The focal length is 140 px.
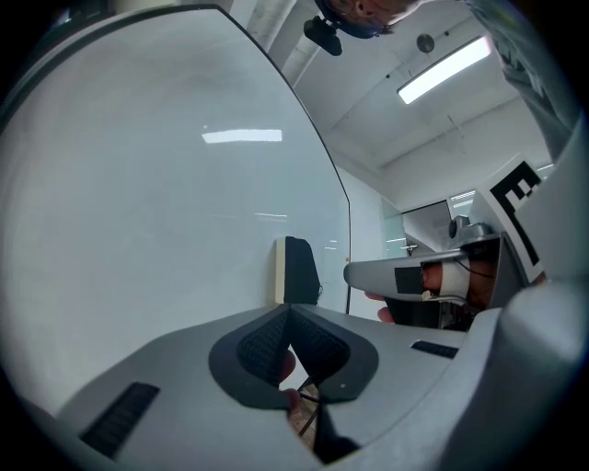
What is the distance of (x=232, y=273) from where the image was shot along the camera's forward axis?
0.157m

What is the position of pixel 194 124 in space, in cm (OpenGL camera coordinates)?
(-11.3, 12.7, -11.2)

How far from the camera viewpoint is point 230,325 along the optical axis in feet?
0.221

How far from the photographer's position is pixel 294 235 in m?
0.285

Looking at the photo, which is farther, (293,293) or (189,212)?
(293,293)

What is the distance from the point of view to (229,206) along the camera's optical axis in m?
0.159

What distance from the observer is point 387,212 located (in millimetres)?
2166

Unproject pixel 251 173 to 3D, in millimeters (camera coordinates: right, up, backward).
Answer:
(-63, 92, -191)

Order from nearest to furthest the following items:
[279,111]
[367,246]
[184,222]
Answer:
[184,222] < [279,111] < [367,246]

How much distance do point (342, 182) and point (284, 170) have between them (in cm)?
165.1

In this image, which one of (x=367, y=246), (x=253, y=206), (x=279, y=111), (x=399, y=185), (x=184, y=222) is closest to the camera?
(x=184, y=222)

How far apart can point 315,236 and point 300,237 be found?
0.302ft

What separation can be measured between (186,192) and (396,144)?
3.396 m

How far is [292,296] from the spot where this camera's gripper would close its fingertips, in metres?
0.105

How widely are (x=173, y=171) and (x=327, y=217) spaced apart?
1.562 feet

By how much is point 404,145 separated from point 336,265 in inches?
123.16

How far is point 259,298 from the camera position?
192 mm

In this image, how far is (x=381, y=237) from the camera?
6.062ft

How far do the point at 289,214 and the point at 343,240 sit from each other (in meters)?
0.614

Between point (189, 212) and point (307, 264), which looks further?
point (307, 264)

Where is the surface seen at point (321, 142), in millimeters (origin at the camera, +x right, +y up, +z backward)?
(122, 416, -542)

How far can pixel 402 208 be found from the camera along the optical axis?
97.53 inches

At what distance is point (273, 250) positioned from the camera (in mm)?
227

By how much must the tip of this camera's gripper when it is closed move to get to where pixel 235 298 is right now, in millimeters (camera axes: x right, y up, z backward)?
(-81, -25, -46)

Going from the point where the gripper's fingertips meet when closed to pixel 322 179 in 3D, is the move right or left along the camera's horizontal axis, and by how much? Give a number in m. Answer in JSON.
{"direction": "right", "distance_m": 0.099}

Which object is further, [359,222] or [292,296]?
[359,222]

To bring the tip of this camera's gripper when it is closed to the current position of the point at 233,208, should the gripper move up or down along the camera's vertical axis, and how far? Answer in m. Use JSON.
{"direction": "up", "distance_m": 0.087}
